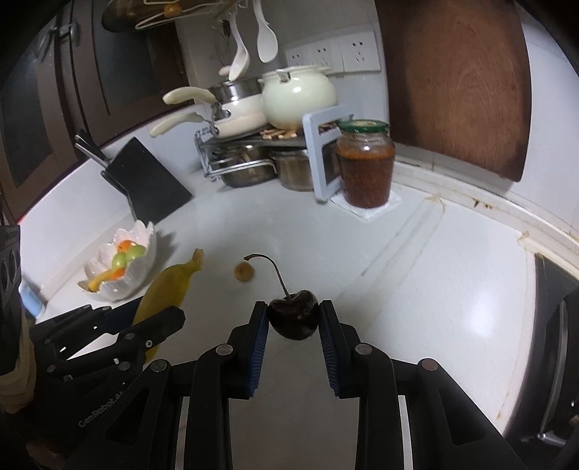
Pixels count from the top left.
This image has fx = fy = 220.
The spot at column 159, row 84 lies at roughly 45.3 cm from the camera.
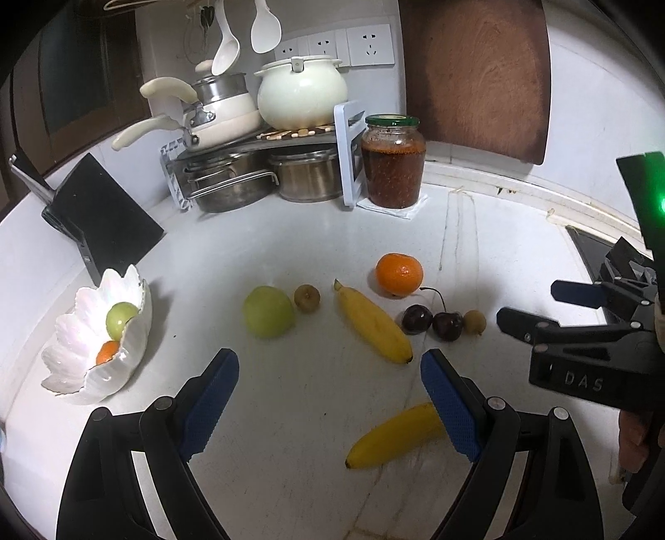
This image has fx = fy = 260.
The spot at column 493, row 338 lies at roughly 20.2 cm from the camera.
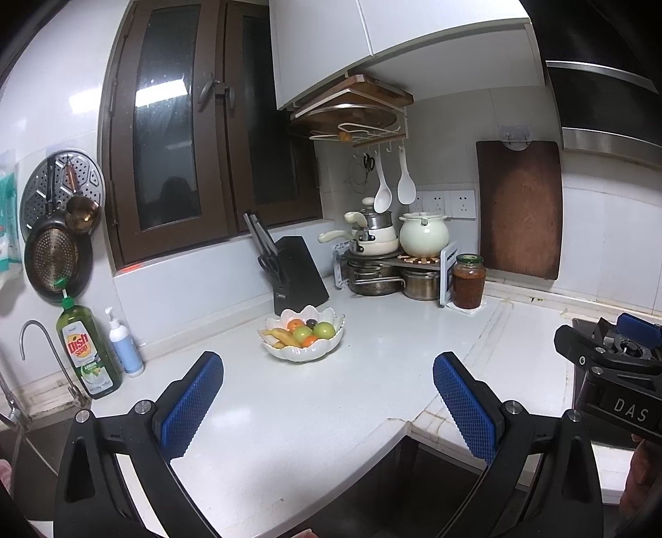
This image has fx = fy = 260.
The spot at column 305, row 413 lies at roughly 38.2 cm from the camera.
